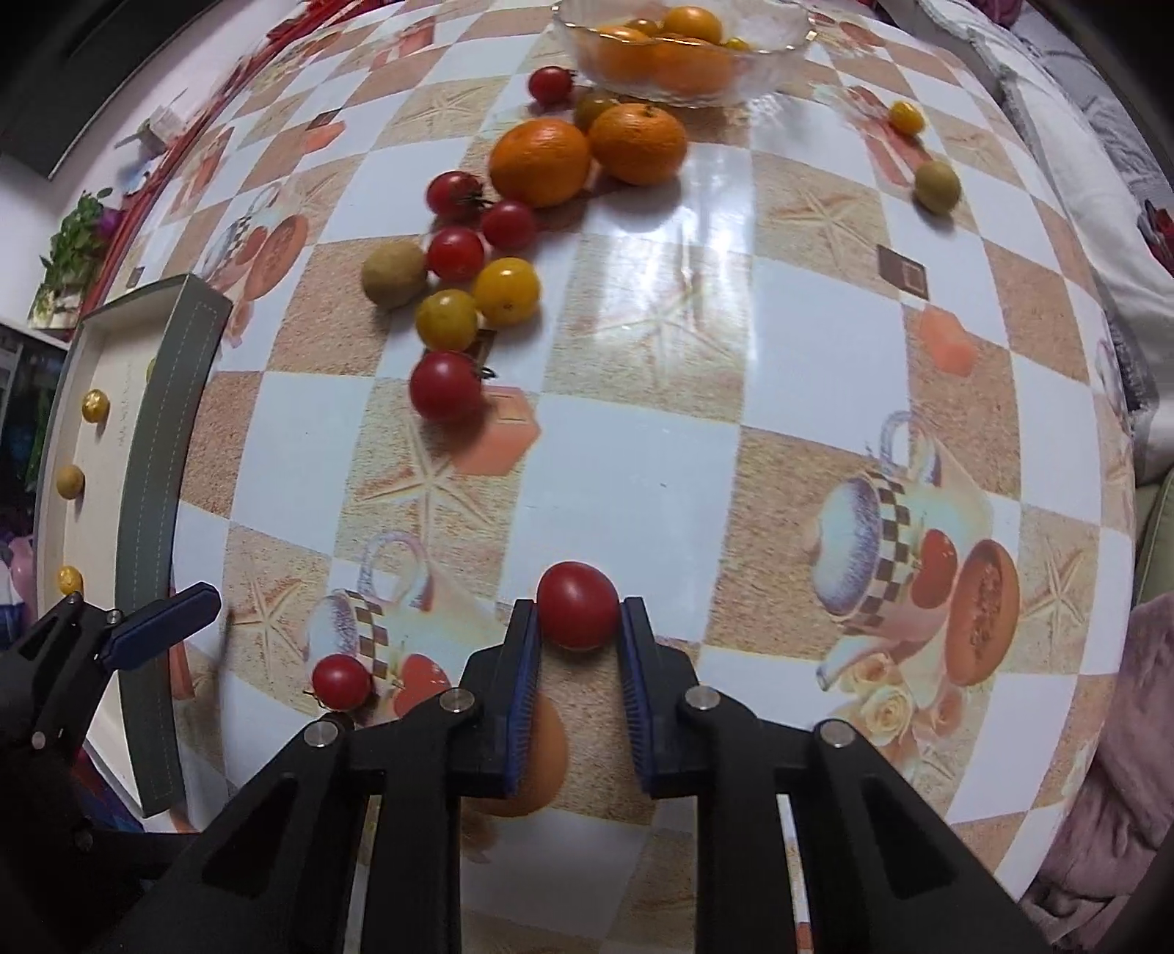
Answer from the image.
Operator: Please report the distance between the lens and the small yellow tomato at (x=507, y=289). Round it. Don't use digits.
Robot: Five inches
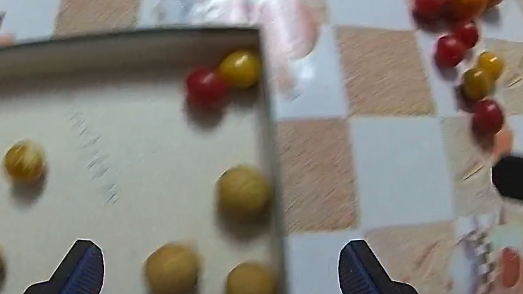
Operator: Please report the distance between the lens and the red tomato at (x=205, y=86). Round it. Don't use digits.
Robot: Eight inches
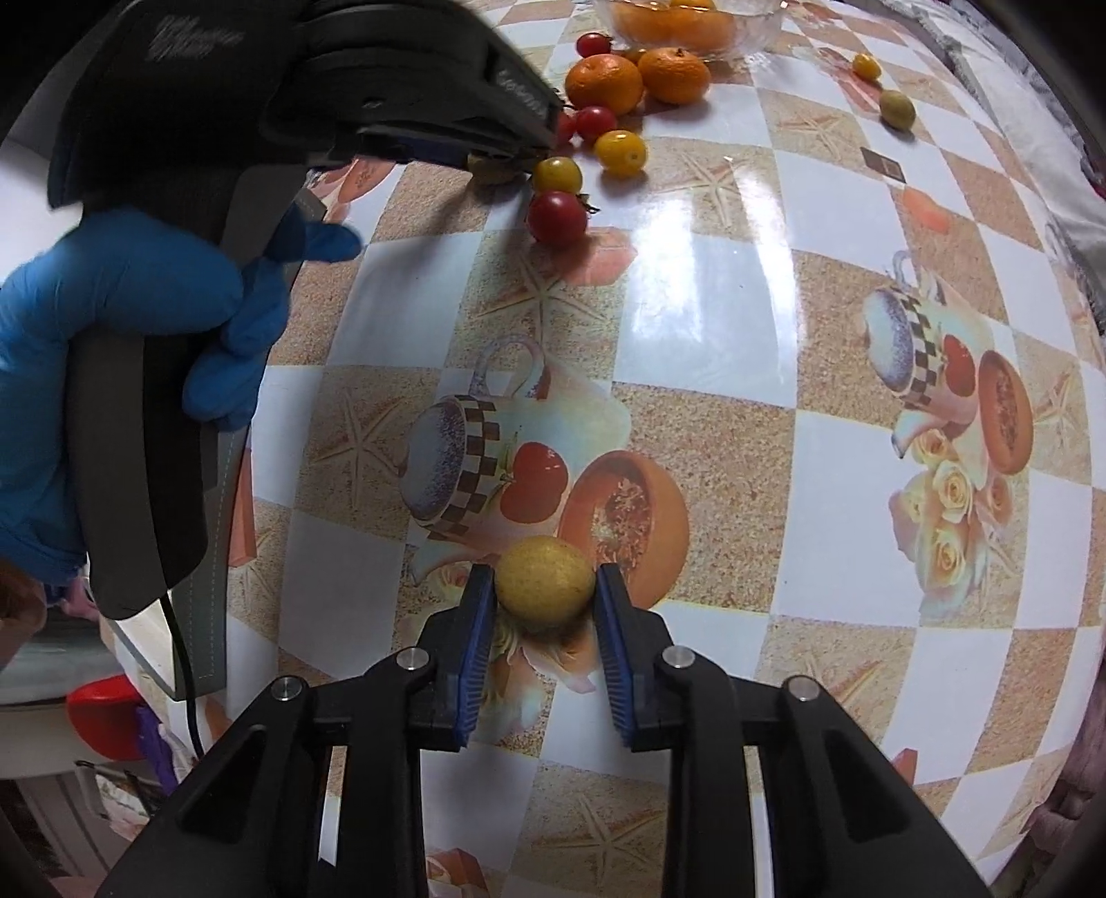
Operator: Please report the distance between the lens and the red cherry tomato at (x=554, y=216). Round it. Don't use digits.
Robot: Five inches
